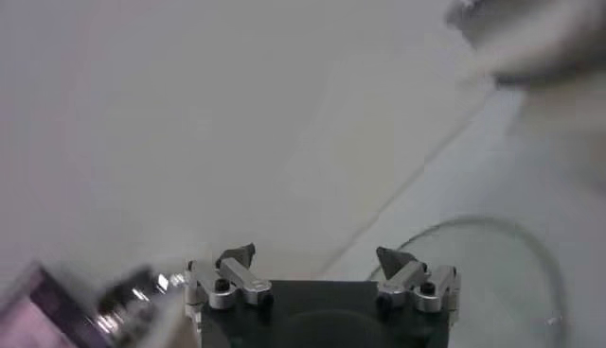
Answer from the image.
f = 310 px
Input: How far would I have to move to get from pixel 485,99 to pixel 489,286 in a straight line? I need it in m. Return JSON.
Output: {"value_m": 0.425}
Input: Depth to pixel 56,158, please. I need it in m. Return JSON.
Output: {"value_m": 0.594}
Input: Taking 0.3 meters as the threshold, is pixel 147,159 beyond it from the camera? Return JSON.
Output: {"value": true}
